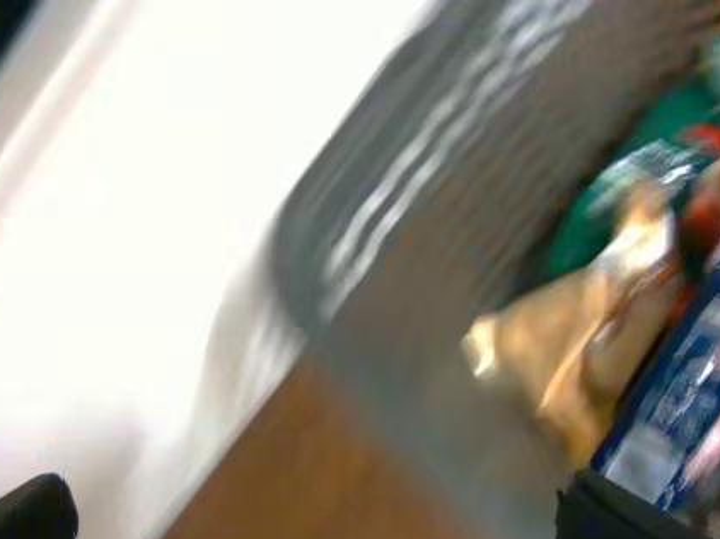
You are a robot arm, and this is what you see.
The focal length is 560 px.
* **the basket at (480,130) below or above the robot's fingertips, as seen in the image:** above
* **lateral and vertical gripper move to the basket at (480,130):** 4.0 inches right, 0.6 inches up
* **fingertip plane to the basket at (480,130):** 12.9 inches
